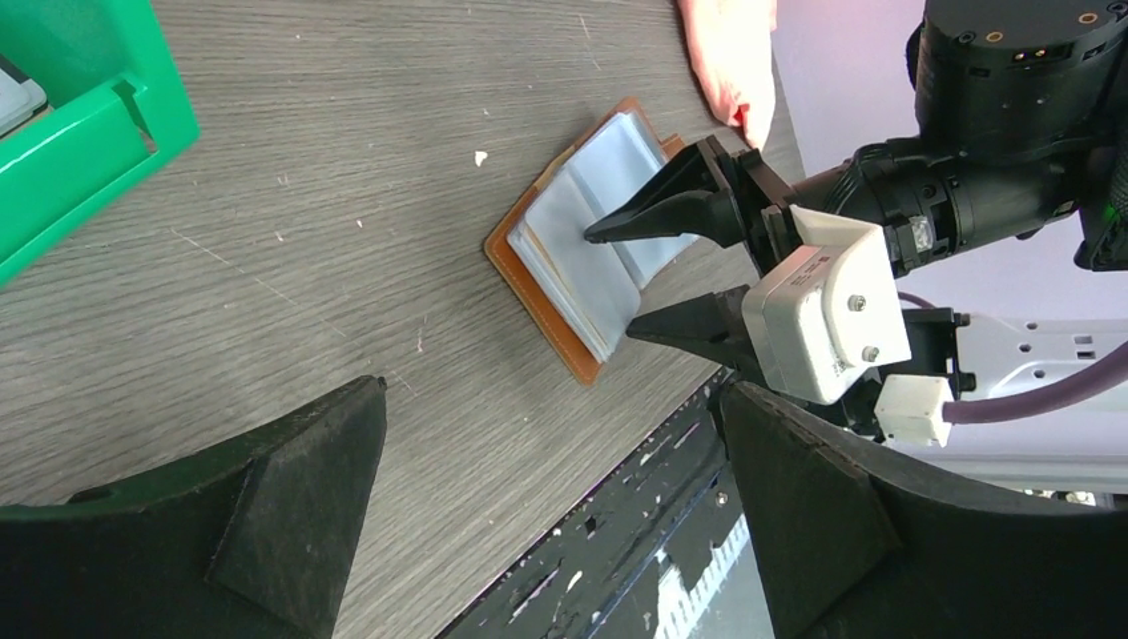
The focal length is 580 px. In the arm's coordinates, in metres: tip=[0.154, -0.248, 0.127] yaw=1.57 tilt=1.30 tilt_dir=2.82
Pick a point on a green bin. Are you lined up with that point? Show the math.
Green bin: pixel (88, 47)
Going straight down, the gripper lands at: (339, 423)
Offset right in the picture ≈ -0.100 m
Offset up in the picture ≈ 0.081 m
Picture right, in the arm's axes = (cos(yaw), sin(yaw)) = (cos(1.57), sin(1.57)) = (0.001, 1.000)
Picture up, in the arm's axes = (-sin(yaw), cos(yaw)) = (-1.000, 0.001)
Move = offset right · picture right + offset up · picture up = -0.100 · (0.001, 1.000) + 0.081 · (-1.000, 0.001) = (-0.081, -0.100) m
Target = tip + move = (0.154, -0.248) + (-0.081, -0.100) = (0.073, -0.348) m
Distance to move = √((-0.081)² + (-0.100)²) = 0.129 m
Lined up (within 0.02 m)? 0.129 ≥ 0.02, so no
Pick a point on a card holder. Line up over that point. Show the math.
Card holder: pixel (565, 342)
Going straight down, the gripper lands at: (339, 423)
Offset right in the picture ≈ 0.124 m
Offset up in the picture ≈ 0.054 m
Picture right, in the arm's axes = (cos(yaw), sin(yaw)) = (cos(1.57), sin(1.57)) = (0.001, 1.000)
Picture up, in the arm's axes = (-sin(yaw), cos(yaw)) = (-1.000, 0.001)
Move = offset right · picture right + offset up · picture up = 0.124 · (0.001, 1.000) + 0.054 · (-1.000, 0.001) = (-0.054, 0.124) m
Target = tip + move = (0.154, -0.248) + (-0.054, 0.124) = (0.100, -0.124) m
Distance to move = √((-0.054)² + 0.124²) = 0.135 m
Lined up before moving (within 0.02 m)? 0.135 ≥ 0.02, so no
